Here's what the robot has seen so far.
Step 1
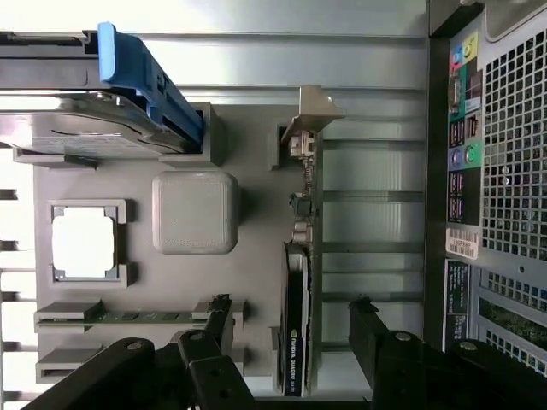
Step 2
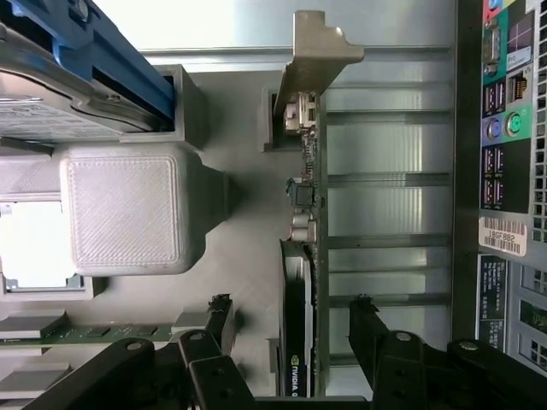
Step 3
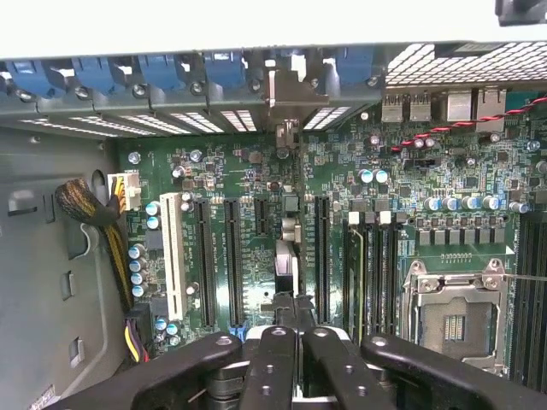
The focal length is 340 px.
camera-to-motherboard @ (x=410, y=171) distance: 0.228 meters
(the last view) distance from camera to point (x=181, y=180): 0.229 meters
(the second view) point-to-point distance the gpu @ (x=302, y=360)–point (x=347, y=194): 0.110 meters
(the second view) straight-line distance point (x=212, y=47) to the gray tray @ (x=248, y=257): 0.133 meters
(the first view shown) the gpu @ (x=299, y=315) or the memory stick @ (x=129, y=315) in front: the gpu
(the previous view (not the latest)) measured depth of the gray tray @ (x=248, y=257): 0.213 meters
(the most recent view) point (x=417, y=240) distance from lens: 0.233 meters
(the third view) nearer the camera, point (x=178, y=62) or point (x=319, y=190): point (x=178, y=62)
